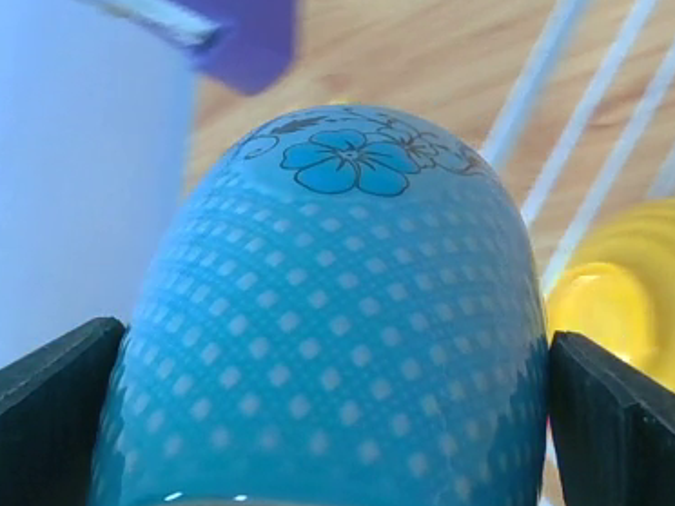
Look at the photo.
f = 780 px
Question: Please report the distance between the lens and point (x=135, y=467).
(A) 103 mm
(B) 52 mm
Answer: A

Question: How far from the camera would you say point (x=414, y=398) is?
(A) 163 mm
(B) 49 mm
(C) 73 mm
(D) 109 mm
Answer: D

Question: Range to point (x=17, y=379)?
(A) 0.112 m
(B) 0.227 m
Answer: A

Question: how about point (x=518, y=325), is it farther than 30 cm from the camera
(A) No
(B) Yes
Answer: A

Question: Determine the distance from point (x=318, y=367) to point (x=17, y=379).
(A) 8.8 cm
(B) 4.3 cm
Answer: B

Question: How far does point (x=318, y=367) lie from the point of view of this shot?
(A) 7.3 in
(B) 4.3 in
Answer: B

